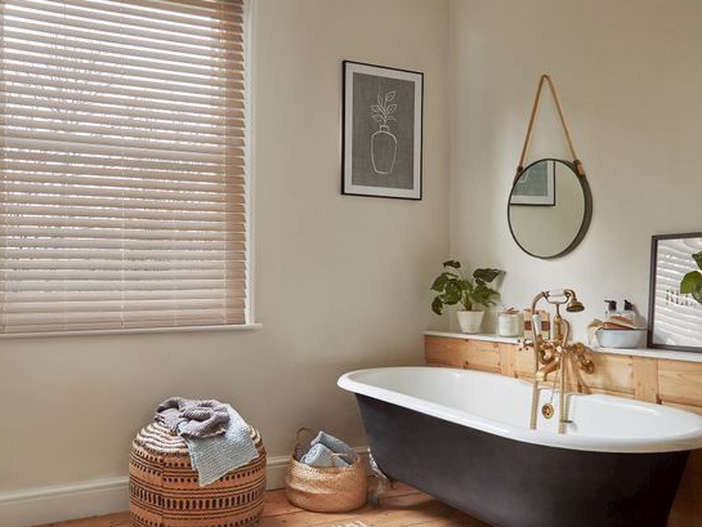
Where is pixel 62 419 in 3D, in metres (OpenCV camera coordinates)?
(-1.20, 0.65, 2.99)

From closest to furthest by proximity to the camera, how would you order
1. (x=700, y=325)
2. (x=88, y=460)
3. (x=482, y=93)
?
(x=700, y=325) → (x=88, y=460) → (x=482, y=93)

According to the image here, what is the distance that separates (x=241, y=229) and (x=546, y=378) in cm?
152

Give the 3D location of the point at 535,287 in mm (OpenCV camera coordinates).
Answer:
(853, 113, 3375)

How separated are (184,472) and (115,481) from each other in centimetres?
59

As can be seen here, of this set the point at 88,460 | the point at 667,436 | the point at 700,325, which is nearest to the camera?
the point at 667,436

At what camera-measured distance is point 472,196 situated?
3806 mm

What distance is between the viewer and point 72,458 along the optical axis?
9.88 feet

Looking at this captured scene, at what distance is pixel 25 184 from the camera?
2.95 meters

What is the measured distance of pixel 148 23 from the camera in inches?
126

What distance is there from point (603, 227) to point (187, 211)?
1.81 m

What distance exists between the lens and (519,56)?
3.48m

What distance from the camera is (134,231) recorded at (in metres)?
3.15

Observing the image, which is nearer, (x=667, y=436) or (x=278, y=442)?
(x=667, y=436)

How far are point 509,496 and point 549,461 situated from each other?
24 centimetres

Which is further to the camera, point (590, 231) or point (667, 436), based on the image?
point (590, 231)

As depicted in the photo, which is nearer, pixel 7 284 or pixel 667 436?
pixel 667 436

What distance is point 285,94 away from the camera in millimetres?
3491

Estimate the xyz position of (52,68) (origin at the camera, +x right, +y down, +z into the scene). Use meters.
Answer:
(-1.25, -0.82, 3.00)

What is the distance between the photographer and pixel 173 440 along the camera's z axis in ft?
9.04

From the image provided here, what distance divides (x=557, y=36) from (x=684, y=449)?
1975 millimetres

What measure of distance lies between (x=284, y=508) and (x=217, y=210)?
136cm

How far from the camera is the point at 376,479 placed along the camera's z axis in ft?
11.5
